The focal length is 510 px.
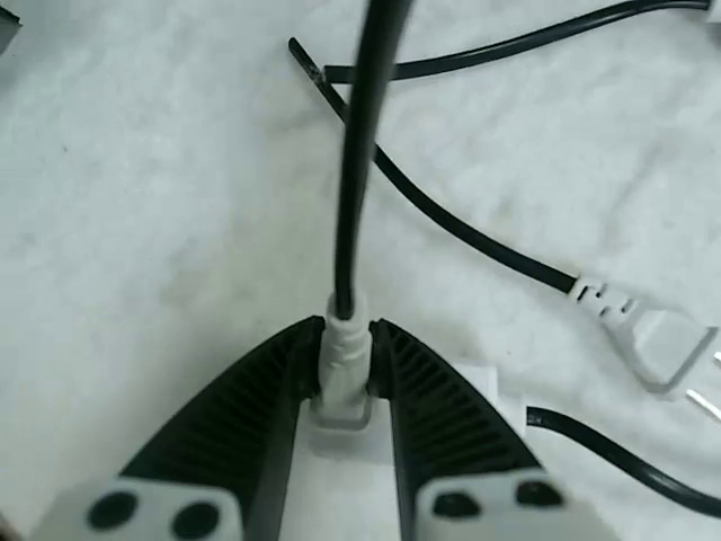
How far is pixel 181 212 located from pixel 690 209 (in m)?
0.16

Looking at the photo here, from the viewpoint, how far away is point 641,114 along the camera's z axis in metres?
0.16

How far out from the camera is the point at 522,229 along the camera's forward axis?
6.15 inches

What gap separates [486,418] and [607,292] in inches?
2.71

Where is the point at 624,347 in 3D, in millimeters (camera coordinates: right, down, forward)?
(70, 21, 141)

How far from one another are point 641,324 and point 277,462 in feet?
0.34

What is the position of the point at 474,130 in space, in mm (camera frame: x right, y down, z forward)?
(33, -46, 165)

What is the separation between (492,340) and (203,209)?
102 millimetres

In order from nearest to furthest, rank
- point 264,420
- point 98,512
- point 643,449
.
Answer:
point 98,512 < point 264,420 < point 643,449

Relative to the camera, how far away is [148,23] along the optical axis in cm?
18.7

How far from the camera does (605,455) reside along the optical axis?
137mm

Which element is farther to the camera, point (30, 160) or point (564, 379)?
point (30, 160)

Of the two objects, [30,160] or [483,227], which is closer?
[483,227]

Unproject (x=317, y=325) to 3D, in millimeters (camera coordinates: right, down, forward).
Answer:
(-14, 14, 133)

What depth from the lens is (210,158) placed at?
0.17 meters

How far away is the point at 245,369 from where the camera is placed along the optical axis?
0.369ft

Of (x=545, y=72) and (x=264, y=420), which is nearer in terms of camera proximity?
(x=264, y=420)

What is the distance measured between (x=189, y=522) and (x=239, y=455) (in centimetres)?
1.7

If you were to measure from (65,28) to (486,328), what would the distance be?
188 mm

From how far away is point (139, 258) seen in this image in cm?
16.7

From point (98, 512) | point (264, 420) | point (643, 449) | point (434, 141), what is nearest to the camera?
point (98, 512)

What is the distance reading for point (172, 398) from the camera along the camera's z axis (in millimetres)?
156

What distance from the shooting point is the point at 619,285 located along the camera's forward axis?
0.15 metres
